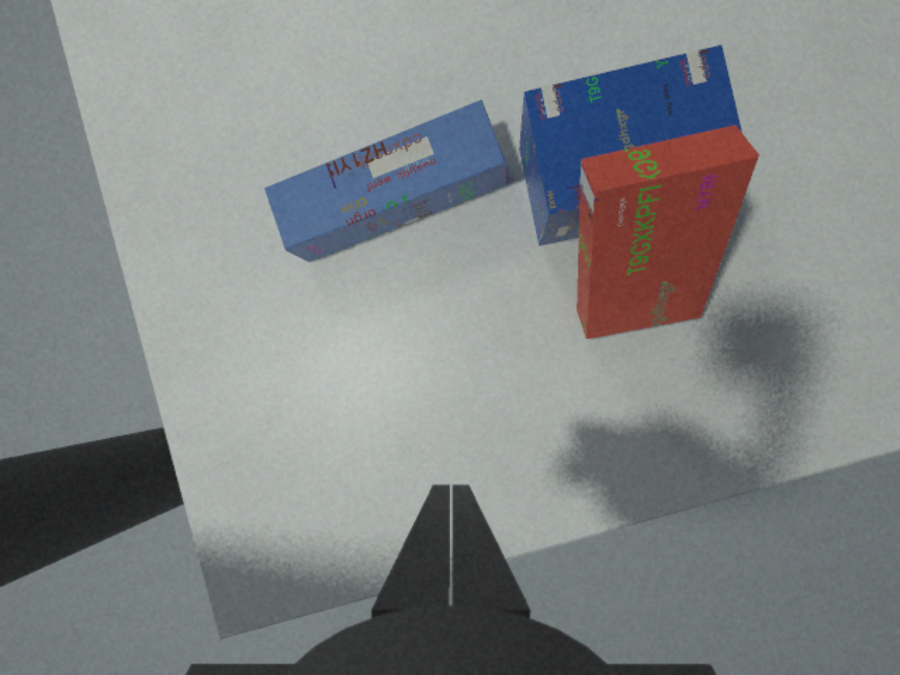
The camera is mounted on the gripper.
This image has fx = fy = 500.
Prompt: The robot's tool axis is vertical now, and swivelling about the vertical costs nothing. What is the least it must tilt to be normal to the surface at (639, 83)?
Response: 0°.

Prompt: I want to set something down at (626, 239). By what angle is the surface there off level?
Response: 57°.

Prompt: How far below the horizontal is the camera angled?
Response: 84°.

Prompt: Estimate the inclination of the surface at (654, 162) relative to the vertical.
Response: 57°.

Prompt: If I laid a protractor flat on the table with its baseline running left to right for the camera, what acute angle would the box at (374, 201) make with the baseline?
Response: 20°.

